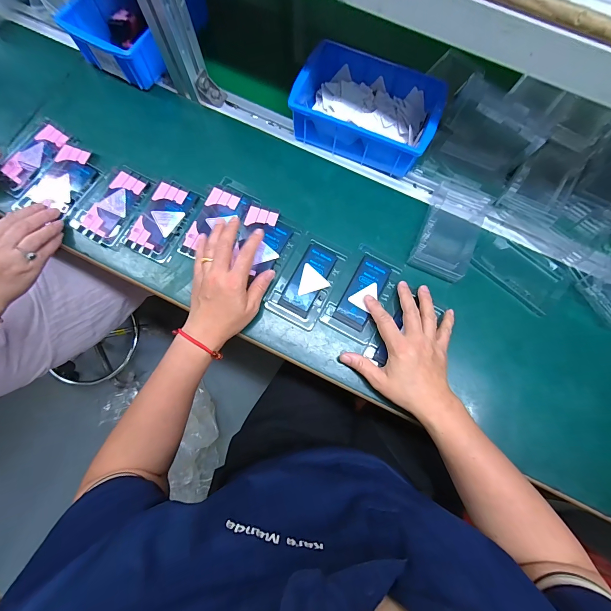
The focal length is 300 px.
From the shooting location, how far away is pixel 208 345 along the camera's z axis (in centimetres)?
36.6

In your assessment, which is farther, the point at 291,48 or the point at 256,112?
the point at 291,48

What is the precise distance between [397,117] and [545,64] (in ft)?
0.67

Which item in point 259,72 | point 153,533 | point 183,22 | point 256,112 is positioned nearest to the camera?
point 153,533

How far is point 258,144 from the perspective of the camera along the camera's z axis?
0.48 meters

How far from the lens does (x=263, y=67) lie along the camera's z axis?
2.030 ft

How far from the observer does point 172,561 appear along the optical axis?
185mm

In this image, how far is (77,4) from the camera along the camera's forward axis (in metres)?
0.45

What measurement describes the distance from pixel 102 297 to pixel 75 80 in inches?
14.87

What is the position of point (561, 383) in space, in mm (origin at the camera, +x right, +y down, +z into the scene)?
(351, 107, 412)

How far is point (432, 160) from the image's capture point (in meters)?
0.46

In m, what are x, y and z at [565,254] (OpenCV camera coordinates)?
(0.363, -0.071, 0.422)

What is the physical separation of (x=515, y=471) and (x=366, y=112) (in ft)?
1.68

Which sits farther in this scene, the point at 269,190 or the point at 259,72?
the point at 259,72

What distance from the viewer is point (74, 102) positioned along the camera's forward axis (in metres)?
0.48

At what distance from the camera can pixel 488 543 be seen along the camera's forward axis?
27.0cm

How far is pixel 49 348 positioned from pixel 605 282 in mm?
947

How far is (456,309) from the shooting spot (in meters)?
0.42

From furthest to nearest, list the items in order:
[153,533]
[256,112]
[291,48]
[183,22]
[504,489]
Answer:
[291,48]
[256,112]
[183,22]
[504,489]
[153,533]

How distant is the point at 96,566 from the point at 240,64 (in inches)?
29.95

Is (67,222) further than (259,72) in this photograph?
No

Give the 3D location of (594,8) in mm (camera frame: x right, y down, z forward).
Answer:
(237, -243, 247)

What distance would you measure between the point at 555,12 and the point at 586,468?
1.618 feet
